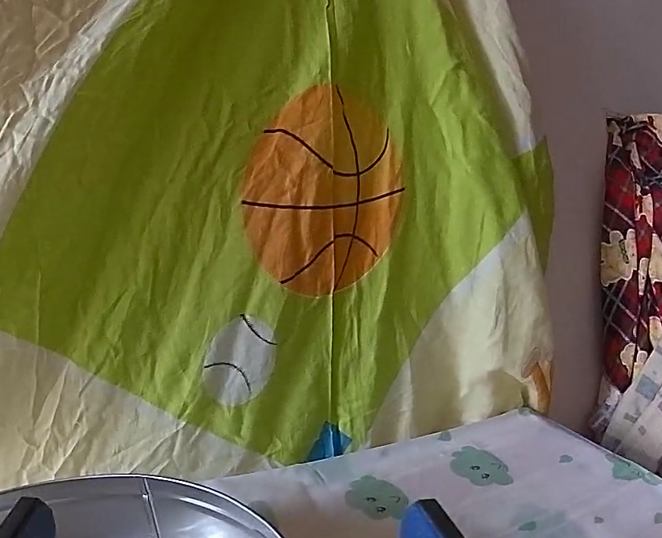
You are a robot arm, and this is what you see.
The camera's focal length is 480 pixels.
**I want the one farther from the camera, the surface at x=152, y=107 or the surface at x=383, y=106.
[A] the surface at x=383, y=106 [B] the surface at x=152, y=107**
[A] the surface at x=383, y=106

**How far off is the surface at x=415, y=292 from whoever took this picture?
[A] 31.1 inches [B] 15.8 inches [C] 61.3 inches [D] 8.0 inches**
[B] 15.8 inches

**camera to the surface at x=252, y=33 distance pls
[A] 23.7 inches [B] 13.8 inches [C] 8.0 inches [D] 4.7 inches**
[B] 13.8 inches

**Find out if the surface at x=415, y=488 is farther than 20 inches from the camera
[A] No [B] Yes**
[A] No

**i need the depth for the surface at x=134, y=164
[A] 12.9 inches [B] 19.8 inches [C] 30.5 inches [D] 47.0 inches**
[A] 12.9 inches

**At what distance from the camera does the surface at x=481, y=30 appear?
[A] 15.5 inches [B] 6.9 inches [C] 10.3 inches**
[A] 15.5 inches

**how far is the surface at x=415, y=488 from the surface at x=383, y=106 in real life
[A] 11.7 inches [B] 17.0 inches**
[A] 11.7 inches

